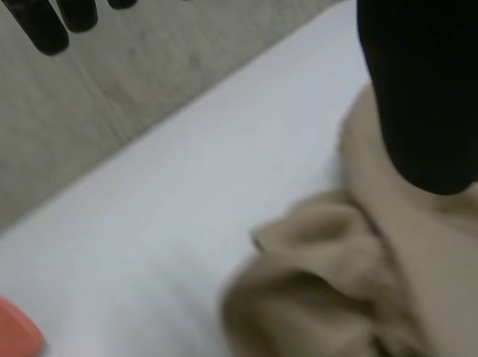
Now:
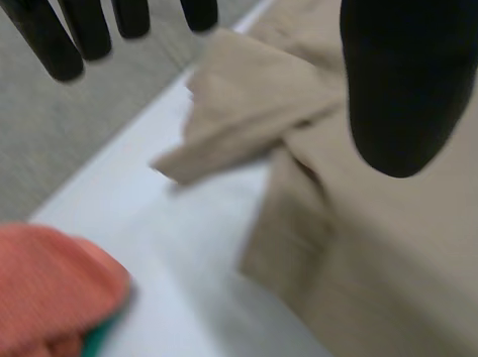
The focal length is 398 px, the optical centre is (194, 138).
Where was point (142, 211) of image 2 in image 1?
[64, 274]
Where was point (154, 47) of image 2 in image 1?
[101, 122]
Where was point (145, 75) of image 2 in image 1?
[88, 145]
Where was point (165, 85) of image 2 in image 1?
[106, 156]
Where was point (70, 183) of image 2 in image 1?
[0, 238]
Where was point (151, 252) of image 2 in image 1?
[65, 314]
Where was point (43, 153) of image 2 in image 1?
out of view
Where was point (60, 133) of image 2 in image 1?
out of view
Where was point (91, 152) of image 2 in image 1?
[26, 211]
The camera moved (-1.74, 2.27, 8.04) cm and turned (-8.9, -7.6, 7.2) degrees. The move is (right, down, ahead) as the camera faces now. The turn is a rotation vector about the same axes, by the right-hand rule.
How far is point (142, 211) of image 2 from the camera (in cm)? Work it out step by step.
Same point in image 1: (64, 274)
Lens distortion: small
Without the rotation = (64, 274) rotated by (8.9, 7.6, -7.2) degrees = (137, 216)
Shift in x = 137 − 142 = -5 px, too small to triangulate
Estimated depth ≈ 43.2 cm
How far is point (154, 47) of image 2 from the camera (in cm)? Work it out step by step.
Same point in image 1: (101, 122)
Lens distortion: small
Without the rotation = (101, 122) rotated by (8.9, 7.6, -7.2) degrees = (149, 69)
Shift in y = 69 − 47 = 22 px
Pixels from centre = 69 − 138 = -69 px
Depth = (focal length × move down − pixels from centre × move ahead) ÷ shift = (398 × 2.27 − (-69) × 8.04) ÷ 22 = (903.46 − (-554.76)) ÷ 22 = 1458.22 ÷ 22 = 66.3 cm
